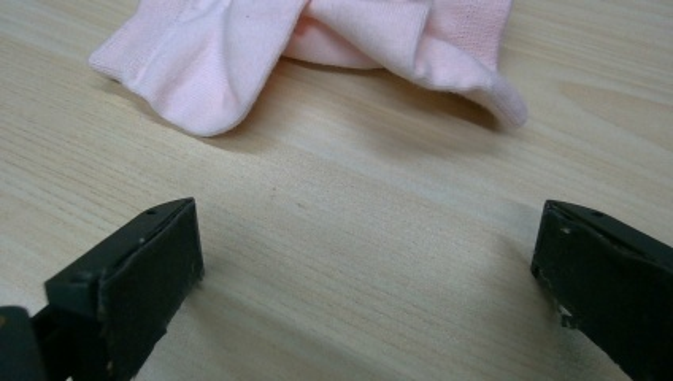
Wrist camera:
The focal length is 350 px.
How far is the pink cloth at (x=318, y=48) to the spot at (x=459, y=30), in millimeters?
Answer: 52mm
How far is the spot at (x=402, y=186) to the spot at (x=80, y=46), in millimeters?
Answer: 143mm
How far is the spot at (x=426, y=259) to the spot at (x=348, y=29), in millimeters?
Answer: 76mm
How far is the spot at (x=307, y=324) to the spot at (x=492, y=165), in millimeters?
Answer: 79mm
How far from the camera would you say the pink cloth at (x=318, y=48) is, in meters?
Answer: 0.13m
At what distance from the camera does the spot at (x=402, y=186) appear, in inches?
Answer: 4in
